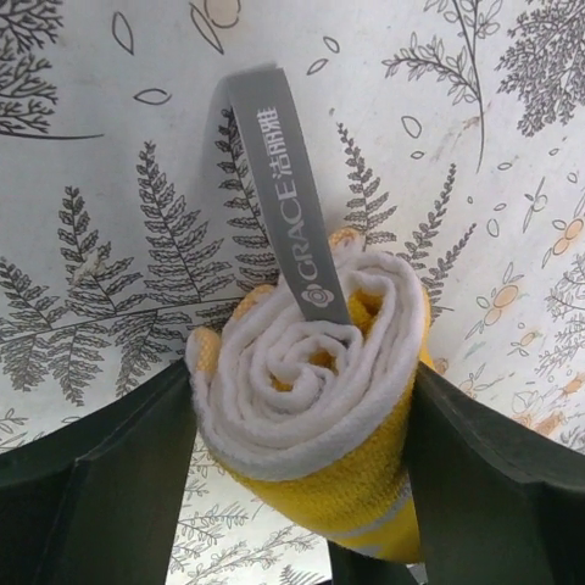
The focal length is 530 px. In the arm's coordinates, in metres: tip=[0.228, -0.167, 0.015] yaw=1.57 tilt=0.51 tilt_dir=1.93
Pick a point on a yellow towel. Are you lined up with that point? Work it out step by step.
Yellow towel: pixel (302, 384)
Where the gripper would land: (297, 366)
Gap right in the picture ~ -0.008 m
Gap up in the picture ~ 0.017 m (as if seen from straight overhead; perspective puts the point's pixel below the landing spot)
Picture right, in the arm's axes = (cos(yaw), sin(yaw)) = (cos(1.57), sin(1.57)) = (0.001, 1.000)
Picture up, in the arm's axes = (-sin(yaw), cos(yaw)) = (-1.000, 0.001)
Move = gap right * picture right + gap up * picture up = -0.008 * (0.001, 1.000) + 0.017 * (-1.000, 0.001) = (-0.017, -0.008) m
New position = tip + move = (0.228, -0.167) + (-0.017, -0.008) = (0.211, -0.175) m
Length of the move = sqrt((-0.017)**2 + (-0.008)**2) = 0.019 m
Lined up (within 0.02 m)? 0.019 < 0.02, so yes
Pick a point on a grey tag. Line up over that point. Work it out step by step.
Grey tag: pixel (260, 90)
Where the gripper would land: (297, 366)
Gap right in the picture ~ -0.002 m
Gap up in the picture ~ 0.074 m
Picture right, in the arm's axes = (cos(yaw), sin(yaw)) = (cos(1.57), sin(1.57)) = (0.001, 1.000)
Picture up, in the arm's axes = (-sin(yaw), cos(yaw)) = (-1.000, 0.001)
Move = gap right * picture right + gap up * picture up = -0.002 * (0.001, 1.000) + 0.074 * (-1.000, 0.001) = (-0.074, -0.002) m
New position = tip + move = (0.228, -0.167) + (-0.074, -0.002) = (0.154, -0.169) m
Length of the move = sqrt((-0.074)**2 + (-0.002)**2) = 0.074 m
Lined up before the move (within 0.02 m)? 0.074 >= 0.02, so no
